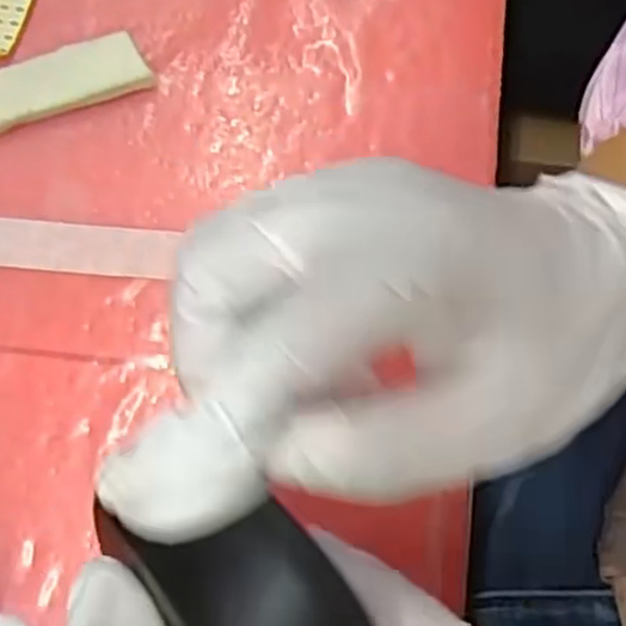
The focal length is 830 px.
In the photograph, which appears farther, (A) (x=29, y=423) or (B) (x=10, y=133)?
(B) (x=10, y=133)

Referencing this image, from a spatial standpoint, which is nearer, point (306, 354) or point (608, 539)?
point (306, 354)

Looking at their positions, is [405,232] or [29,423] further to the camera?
[29,423]

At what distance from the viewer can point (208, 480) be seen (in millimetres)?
163

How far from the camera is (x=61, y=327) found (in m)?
0.30

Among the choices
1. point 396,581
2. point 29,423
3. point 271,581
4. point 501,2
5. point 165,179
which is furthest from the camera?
point 501,2

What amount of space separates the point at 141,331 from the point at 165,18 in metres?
0.13

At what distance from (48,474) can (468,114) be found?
208mm

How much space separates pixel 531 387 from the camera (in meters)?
0.18

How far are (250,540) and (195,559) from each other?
0.01m

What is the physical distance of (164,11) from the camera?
337 mm

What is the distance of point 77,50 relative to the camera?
319mm

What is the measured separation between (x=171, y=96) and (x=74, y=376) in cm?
11.7

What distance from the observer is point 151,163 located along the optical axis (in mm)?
316

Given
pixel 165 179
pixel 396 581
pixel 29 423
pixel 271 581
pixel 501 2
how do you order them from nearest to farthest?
pixel 271 581 < pixel 396 581 < pixel 29 423 < pixel 165 179 < pixel 501 2

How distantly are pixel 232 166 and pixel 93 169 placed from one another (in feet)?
0.17

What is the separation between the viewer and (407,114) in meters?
0.33

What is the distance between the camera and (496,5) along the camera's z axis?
350 millimetres

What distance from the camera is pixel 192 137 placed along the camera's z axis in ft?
1.05

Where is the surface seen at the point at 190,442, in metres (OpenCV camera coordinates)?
(-0.024, 0.026, 0.164)

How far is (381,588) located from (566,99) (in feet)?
1.42

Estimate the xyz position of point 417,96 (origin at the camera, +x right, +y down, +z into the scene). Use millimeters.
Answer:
(41, -85, 329)

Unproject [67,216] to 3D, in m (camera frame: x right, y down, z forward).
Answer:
(-0.092, -0.036, 0.308)
